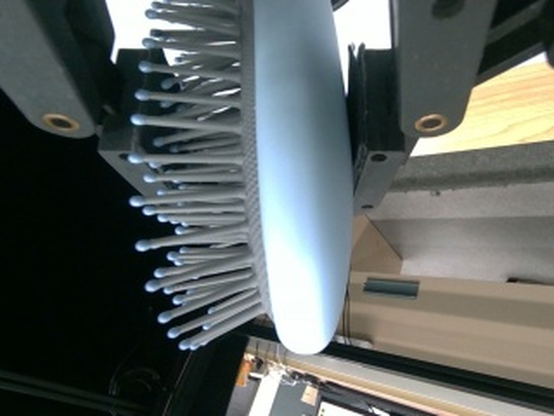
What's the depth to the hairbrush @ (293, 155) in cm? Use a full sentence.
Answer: The distance from the camera to the hairbrush @ (293, 155) comes out to 6.8 cm.
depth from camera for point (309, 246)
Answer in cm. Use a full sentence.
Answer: The camera sees point (309, 246) at a depth of 7.0 cm.
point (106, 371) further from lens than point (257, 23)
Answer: Yes.
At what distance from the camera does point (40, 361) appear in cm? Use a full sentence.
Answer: Point (40, 361) lies at roughly 106.1 cm from the camera.
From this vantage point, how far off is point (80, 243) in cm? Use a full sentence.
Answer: The depth of point (80, 243) is 115.4 cm.
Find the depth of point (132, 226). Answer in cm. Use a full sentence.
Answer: The camera sees point (132, 226) at a depth of 126.3 cm.
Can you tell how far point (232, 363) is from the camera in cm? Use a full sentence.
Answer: The scene depth at point (232, 363) is 124.5 cm.
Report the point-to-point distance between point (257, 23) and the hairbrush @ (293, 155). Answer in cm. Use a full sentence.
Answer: distance from point (257, 23) to the hairbrush @ (293, 155) is roughly 2.6 cm
